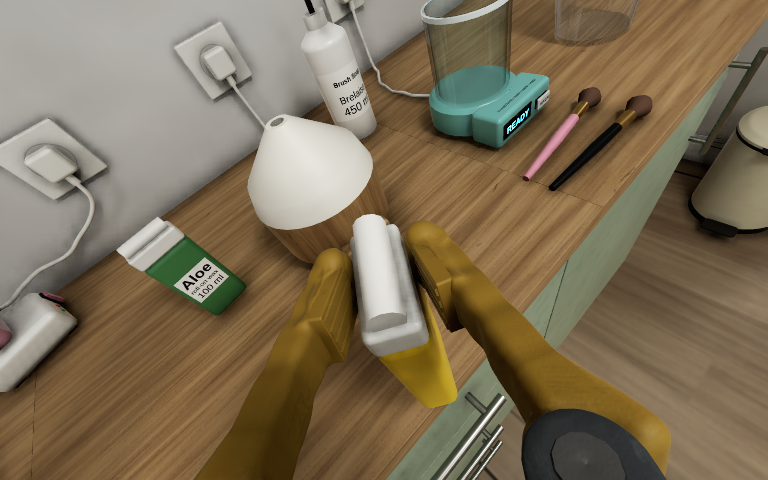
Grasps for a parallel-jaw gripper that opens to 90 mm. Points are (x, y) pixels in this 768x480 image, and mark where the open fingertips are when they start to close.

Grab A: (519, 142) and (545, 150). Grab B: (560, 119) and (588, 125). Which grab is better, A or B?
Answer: B

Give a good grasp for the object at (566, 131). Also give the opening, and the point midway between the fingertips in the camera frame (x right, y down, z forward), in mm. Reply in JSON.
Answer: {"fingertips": [[547, 135], [575, 142]], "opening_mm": 35, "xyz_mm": [222, -127, 390]}

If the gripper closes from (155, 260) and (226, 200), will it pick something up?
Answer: No

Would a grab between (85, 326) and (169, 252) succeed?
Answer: No

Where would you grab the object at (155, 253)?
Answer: [[127, 285], [201, 223]]

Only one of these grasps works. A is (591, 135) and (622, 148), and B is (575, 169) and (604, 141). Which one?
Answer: A

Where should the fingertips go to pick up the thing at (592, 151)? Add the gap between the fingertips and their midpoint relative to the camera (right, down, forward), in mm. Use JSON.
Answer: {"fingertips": [[584, 143], [613, 154]], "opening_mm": 35, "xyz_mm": [251, -107, 363]}

